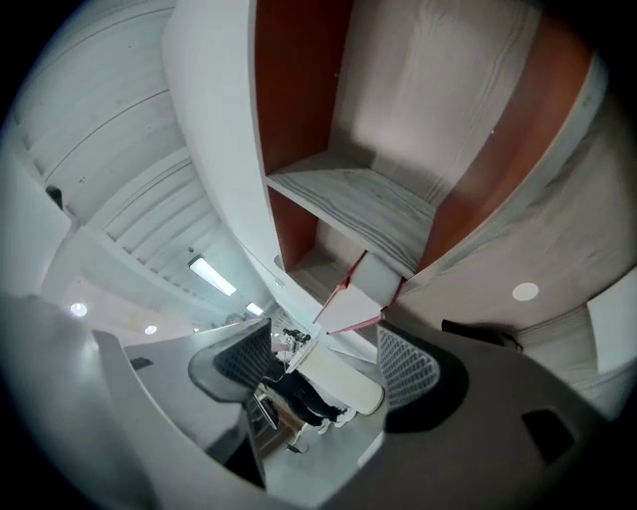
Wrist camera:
The front-to-back separation from the surface at (x=447, y=162) back to the surface at (x=248, y=122) is 7.4 in.
Looking through the camera, the surface at (x=318, y=343) is about 47.6 in away.
The distance between the lens and the book at (x=357, y=298) is 5.5 in.
From where the picture was taken, the surface at (x=375, y=171) is about 8.3 in away.
From the camera's viewpoint, the closer of the surface at (x=287, y=169) and the surface at (x=230, y=300) is the surface at (x=287, y=169).
